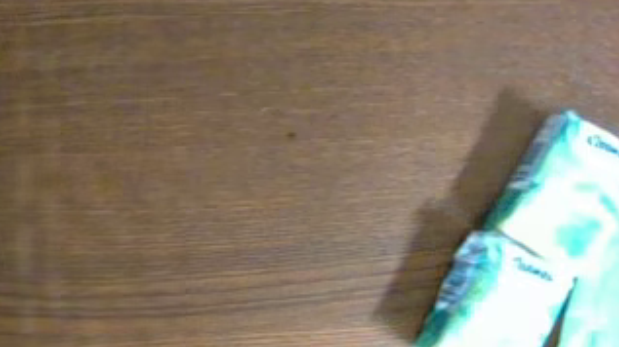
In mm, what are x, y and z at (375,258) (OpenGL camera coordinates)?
(35, -48, -369)

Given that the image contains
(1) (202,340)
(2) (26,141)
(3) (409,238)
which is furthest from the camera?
(3) (409,238)

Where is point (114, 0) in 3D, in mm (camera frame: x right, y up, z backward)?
(-105, 94, -332)

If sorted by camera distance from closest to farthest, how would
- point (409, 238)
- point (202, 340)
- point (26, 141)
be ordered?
point (26, 141) < point (202, 340) < point (409, 238)

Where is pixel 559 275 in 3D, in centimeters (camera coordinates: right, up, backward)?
(12.9, -5.4, -36.3)

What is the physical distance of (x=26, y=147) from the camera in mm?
317

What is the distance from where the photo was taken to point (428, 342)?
0.363 m

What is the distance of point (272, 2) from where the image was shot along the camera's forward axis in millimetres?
356

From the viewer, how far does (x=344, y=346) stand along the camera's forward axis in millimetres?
363

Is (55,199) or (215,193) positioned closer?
(55,199)

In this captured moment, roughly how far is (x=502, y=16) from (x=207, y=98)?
0.179 metres

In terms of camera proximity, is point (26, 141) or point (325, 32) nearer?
point (26, 141)

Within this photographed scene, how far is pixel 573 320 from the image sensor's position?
371 mm

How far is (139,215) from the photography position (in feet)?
1.092

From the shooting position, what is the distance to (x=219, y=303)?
1.128ft

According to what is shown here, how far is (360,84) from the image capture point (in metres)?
0.369

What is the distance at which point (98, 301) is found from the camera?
32.6 cm

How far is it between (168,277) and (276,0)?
0.164m

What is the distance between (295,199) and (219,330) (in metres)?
0.083

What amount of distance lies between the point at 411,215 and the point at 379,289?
4.5 centimetres

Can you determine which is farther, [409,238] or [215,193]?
[409,238]

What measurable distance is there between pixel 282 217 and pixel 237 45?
0.321 feet

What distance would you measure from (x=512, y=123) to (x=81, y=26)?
251 millimetres
